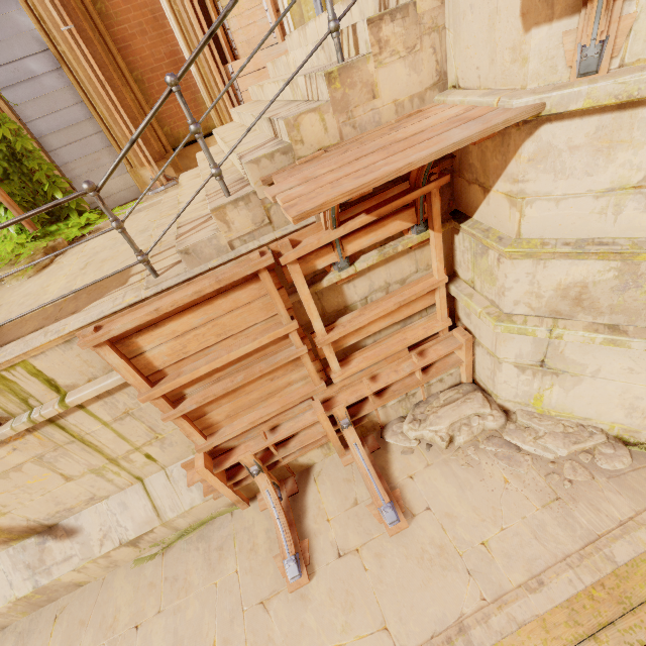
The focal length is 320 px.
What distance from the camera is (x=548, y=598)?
3334 millimetres

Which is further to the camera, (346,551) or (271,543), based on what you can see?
(271,543)

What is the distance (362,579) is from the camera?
3926mm

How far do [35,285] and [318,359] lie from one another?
178 inches

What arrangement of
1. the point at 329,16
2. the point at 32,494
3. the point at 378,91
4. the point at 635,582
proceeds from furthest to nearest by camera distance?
1. the point at 32,494
2. the point at 635,582
3. the point at 378,91
4. the point at 329,16

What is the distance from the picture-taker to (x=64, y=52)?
19.4 ft

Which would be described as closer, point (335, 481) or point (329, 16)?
point (329, 16)

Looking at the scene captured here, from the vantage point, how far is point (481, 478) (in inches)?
171

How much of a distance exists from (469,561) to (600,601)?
1185mm

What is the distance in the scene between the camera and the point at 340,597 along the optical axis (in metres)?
3.87

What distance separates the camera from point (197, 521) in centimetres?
495

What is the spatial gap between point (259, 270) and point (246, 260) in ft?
0.51

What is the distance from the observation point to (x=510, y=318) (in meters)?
3.66

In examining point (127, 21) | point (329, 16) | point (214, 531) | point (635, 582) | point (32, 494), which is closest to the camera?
point (329, 16)

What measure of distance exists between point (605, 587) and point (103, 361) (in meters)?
5.71

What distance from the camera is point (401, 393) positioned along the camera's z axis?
4.82 meters

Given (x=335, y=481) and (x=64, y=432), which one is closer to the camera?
(x=64, y=432)

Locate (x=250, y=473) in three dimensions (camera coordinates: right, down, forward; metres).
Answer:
(-1.00, 2.10, 4.49)

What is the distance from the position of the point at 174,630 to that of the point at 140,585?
886 mm

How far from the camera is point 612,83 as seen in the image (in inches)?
81.4

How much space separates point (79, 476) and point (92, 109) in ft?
22.4

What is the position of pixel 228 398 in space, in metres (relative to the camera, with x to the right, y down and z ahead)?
(-1.23, 0.98, 4.20)

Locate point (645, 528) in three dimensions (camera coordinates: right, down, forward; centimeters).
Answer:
(350, 223, 350)
